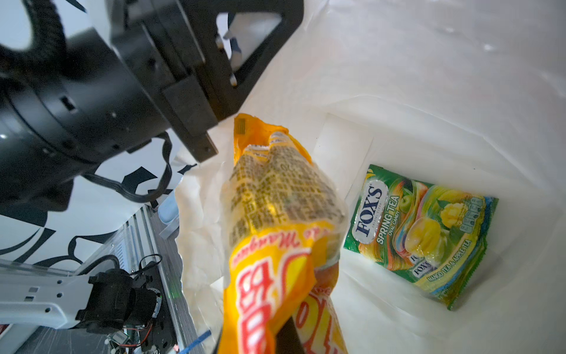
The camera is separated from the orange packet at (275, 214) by 7.1 cm.
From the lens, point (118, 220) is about 63.3 cm away.
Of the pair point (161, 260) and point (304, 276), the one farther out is point (161, 260).
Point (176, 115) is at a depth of 10.1 cm.
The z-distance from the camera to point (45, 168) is 10.0 cm.
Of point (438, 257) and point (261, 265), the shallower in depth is point (261, 265).
